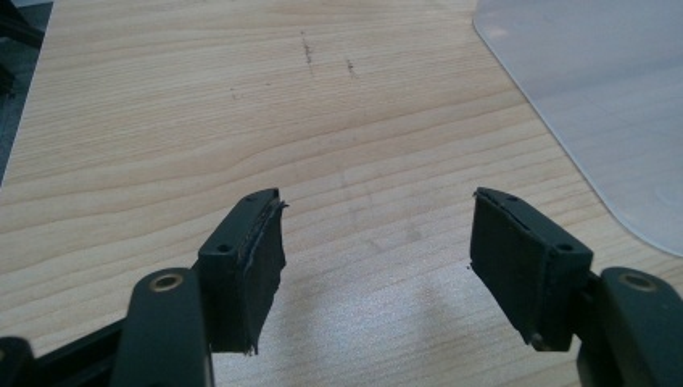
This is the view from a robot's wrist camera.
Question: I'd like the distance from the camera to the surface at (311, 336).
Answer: From the lens, the surface at (311, 336) is about 4.9 in away.

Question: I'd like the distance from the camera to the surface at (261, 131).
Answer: From the lens, the surface at (261, 131) is about 6.8 in away.

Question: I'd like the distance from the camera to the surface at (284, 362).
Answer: From the lens, the surface at (284, 362) is about 4.7 in away.

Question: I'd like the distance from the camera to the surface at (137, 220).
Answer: From the lens, the surface at (137, 220) is about 5.9 in away.

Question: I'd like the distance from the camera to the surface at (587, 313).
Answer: From the lens, the surface at (587, 313) is about 2.6 in away.

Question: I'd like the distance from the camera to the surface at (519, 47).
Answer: From the lens, the surface at (519, 47) is about 7.8 in away.

